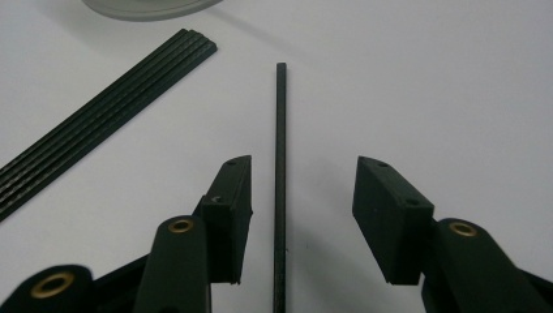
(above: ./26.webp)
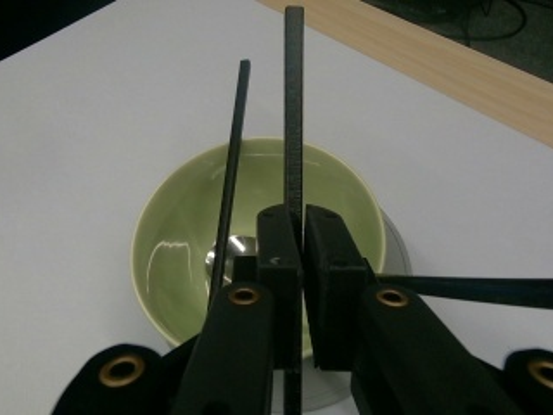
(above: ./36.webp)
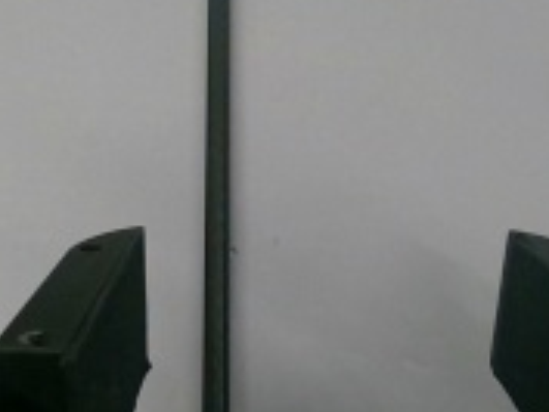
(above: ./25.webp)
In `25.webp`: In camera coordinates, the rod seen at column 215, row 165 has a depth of 156 mm.
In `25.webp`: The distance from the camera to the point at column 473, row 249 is 145 mm.
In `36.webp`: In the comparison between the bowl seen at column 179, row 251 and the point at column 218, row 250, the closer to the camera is the point at column 218, row 250.
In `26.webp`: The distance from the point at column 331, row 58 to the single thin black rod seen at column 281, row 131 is 68 mm.
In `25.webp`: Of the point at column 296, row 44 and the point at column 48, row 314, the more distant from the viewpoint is the point at column 296, row 44.
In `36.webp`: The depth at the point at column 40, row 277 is 249 mm.
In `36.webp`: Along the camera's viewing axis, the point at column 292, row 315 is 77 mm out.
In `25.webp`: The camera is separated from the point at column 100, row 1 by 186 mm.
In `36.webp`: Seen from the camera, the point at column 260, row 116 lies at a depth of 318 mm.
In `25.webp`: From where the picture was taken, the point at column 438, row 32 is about 177 mm away.
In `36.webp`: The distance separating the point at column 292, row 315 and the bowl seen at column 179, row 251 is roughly 151 mm.
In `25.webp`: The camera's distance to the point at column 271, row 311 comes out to 139 mm.
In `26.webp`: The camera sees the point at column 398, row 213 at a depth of 71 mm.
